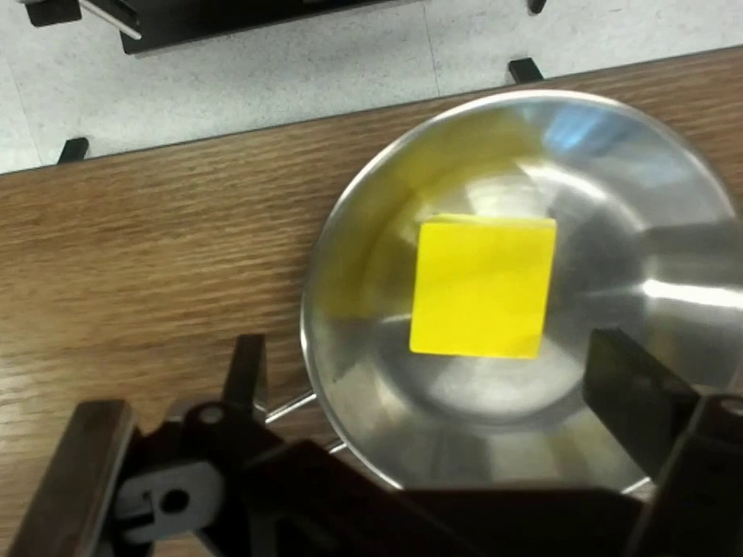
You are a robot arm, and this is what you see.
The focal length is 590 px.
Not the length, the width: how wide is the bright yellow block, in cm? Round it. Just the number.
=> 4
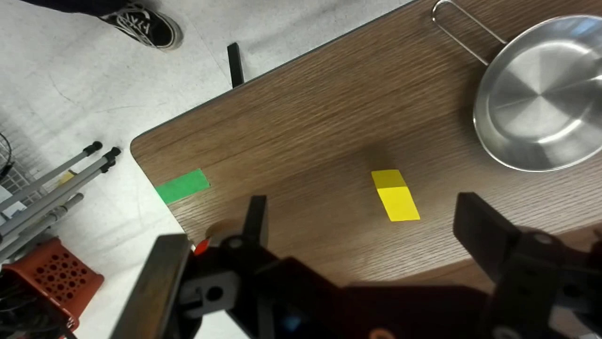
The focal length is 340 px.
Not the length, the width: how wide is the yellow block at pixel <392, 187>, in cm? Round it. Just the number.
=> 3
